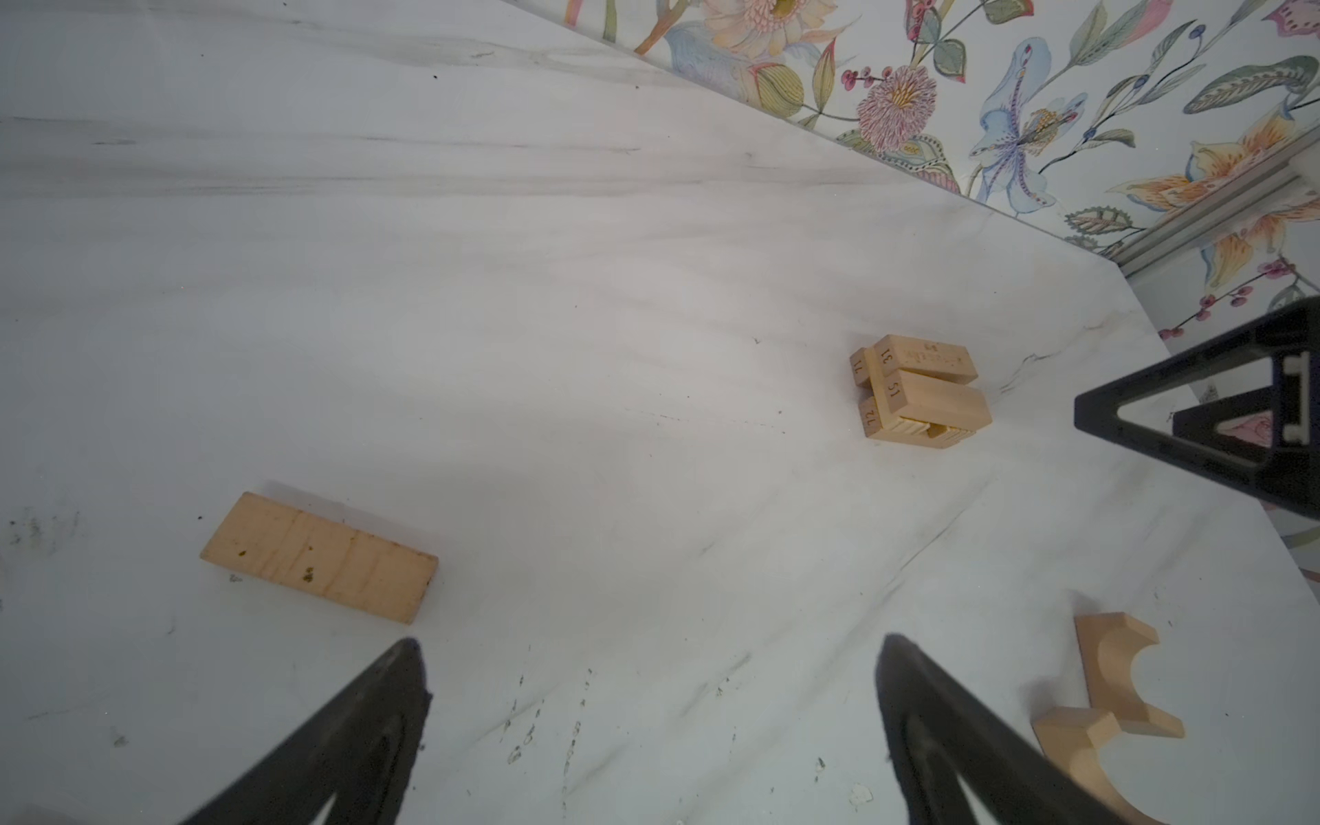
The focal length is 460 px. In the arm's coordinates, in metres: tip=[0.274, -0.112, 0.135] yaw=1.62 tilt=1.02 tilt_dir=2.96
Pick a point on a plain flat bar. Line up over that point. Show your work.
Plain flat bar: pixel (318, 557)
Where the gripper would land: (545, 676)
Gap right in the picture ≈ -0.092 m
Gap up in the picture ≈ 0.038 m
Picture right, in the arm's axes = (cos(yaw), sin(yaw)) = (cos(1.62), sin(1.62)) = (-0.049, 0.999)
Picture up, in the arm's axes = (-sin(yaw), cos(yaw)) = (-0.999, -0.049)
Move = gap right × picture right + gap up × picture up = -0.092 × (-0.049, 0.999) + 0.038 × (-0.999, -0.049) = (-0.033, -0.094) m
New position = tip + move = (0.274, -0.112) + (-0.033, -0.094) = (0.241, -0.206) m
Distance to move = √((-0.033)² + (-0.094)²) = 0.100 m
Lined up already (within 0.02 m)? 0.100 ≥ 0.02, so no
